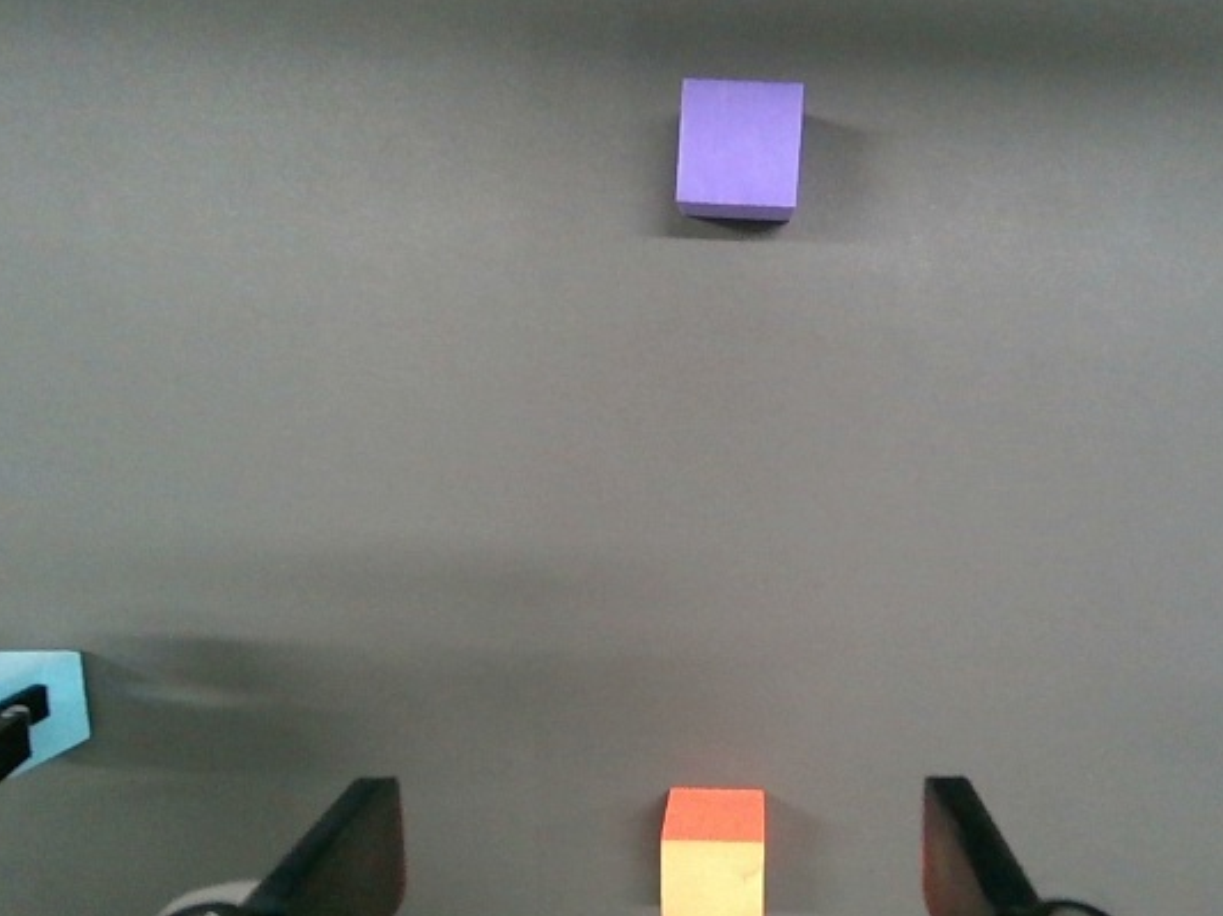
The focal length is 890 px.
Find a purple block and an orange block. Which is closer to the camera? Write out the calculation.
Purple block: at (739, 125), depth ≈ 44.3 cm
Orange block: at (714, 825), depth ≈ 53.0 cm
Compare the depths: 44.3 < 53.0
Answer: purple block
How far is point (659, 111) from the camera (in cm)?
49.9
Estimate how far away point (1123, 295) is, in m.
0.504
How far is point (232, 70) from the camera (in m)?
0.508
